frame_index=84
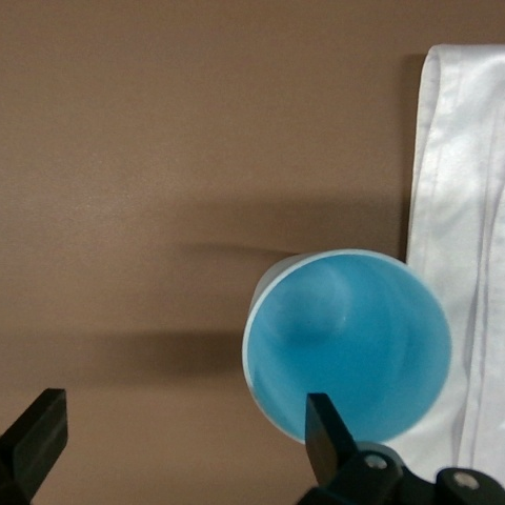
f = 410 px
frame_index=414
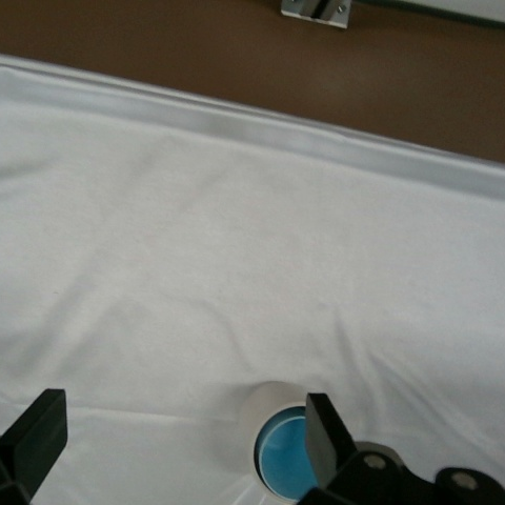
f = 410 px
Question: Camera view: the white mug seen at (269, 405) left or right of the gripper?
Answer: Right for the white mug seen at (269, 405).

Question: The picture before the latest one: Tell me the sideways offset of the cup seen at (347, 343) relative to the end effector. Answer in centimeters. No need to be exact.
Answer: Estimate: 8 centimeters to the right.

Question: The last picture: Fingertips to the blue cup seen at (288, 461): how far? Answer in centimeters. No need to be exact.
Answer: I estimate 25 centimeters.

